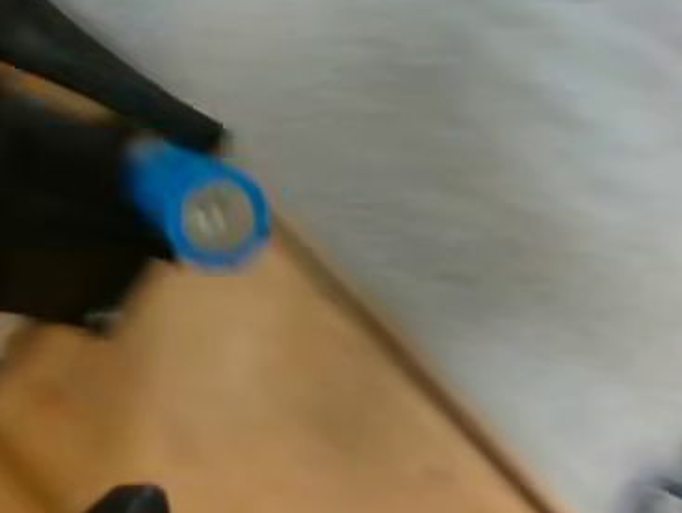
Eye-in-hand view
What is the depth value of point (649, 460) in centimetres? Just the number.
=> 37.8
How far does the camera sit from point (363, 315) in centimetres? Just the number.
=> 45.8
Can you tell how far point (367, 354) is from the camera in centimetres? Just the number.
=> 45.3
